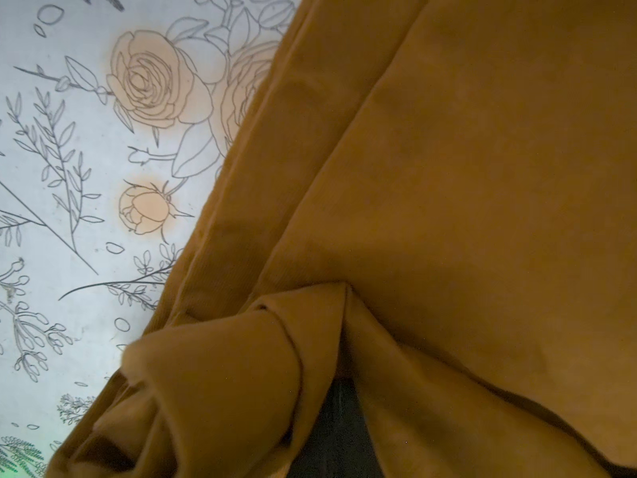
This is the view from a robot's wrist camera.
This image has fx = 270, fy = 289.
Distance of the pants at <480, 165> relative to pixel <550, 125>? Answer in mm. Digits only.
19
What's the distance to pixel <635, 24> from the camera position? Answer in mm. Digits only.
60
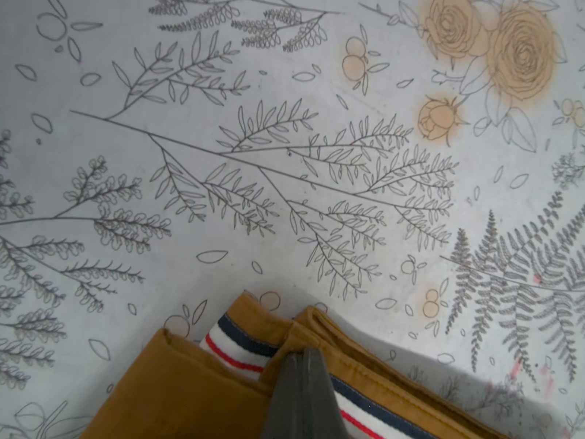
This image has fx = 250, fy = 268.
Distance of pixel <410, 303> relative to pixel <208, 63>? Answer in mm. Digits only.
125
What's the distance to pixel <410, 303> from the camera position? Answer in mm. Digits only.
112
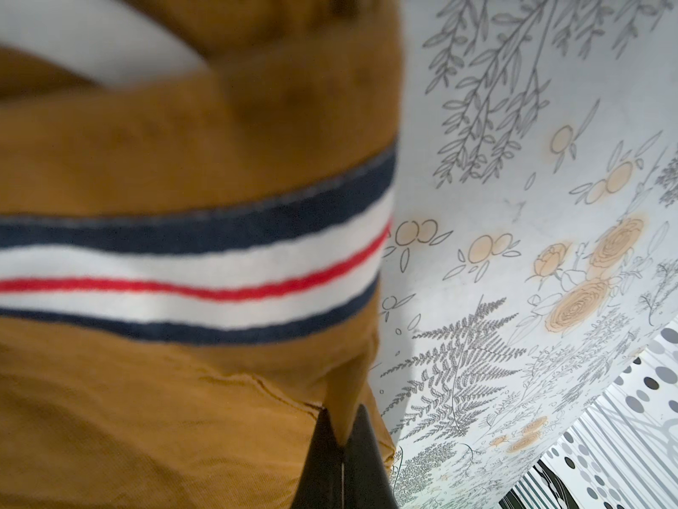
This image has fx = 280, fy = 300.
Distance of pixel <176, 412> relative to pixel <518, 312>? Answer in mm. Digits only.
164
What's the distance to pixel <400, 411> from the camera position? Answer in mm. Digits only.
178
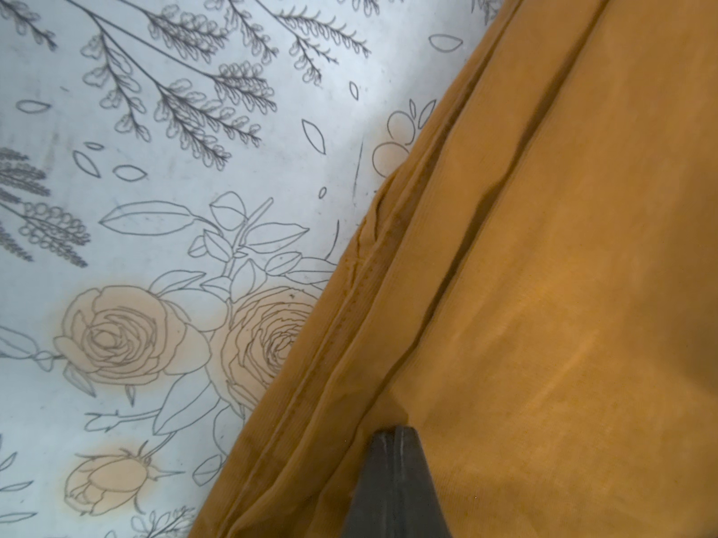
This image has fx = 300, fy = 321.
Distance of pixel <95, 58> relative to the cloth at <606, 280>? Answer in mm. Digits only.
158
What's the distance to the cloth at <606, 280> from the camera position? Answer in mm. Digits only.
96
